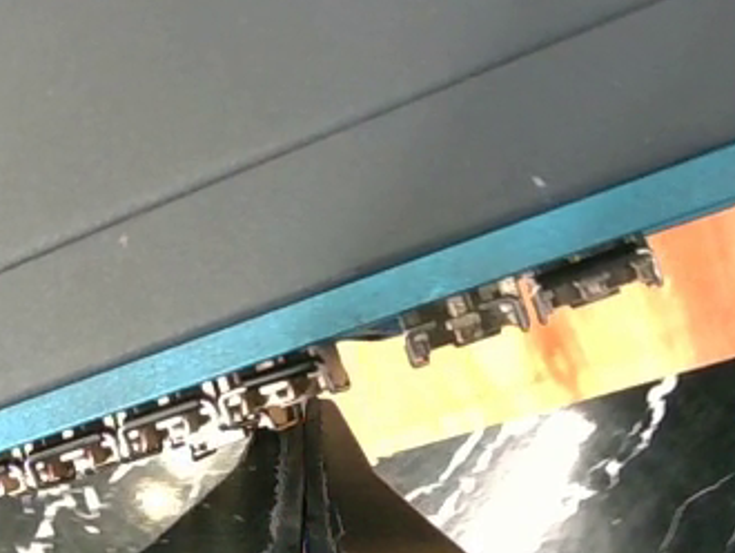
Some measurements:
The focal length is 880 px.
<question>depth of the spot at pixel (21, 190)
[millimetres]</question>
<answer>103</answer>
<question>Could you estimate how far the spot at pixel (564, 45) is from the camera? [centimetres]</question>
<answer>9</answer>
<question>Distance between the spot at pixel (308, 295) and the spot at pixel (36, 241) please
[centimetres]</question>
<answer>3</answer>
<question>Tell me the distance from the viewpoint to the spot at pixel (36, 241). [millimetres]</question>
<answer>102</answer>
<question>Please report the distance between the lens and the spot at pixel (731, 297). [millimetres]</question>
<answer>370</answer>
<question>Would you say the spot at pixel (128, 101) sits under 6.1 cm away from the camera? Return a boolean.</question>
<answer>false</answer>
